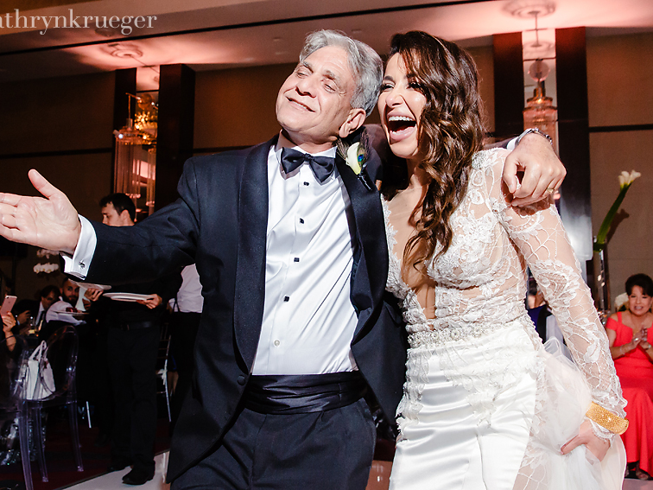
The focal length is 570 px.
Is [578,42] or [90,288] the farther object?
[578,42]

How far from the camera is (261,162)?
164 cm

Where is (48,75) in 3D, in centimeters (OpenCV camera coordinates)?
(-435, -265, 886)

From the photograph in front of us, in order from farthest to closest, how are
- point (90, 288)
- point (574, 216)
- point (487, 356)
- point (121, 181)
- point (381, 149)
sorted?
point (121, 181), point (574, 216), point (90, 288), point (381, 149), point (487, 356)

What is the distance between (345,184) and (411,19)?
554cm

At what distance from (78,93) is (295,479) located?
28.4ft

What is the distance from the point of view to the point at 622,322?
4.92 metres

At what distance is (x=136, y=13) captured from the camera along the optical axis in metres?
6.82

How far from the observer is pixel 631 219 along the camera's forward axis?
7048mm

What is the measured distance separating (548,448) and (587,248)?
19.7 ft

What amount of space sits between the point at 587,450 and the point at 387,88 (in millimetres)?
1159

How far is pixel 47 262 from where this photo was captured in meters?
8.46

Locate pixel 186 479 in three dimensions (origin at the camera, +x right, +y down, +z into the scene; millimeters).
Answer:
(-375, 625, 1516)

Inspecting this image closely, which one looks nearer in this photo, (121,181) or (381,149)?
(381,149)

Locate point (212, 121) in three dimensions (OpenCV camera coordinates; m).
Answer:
(-1.67, -1.80, 8.29)

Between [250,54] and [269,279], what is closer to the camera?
[269,279]

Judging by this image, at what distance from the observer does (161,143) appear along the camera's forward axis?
26.3ft

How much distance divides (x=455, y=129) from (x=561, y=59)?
6186mm

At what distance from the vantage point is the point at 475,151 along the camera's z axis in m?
1.71

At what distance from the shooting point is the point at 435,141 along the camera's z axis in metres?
1.65

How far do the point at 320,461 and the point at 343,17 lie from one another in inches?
235

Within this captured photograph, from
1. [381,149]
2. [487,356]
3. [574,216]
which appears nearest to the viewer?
[487,356]

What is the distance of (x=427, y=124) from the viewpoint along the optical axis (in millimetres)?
1671
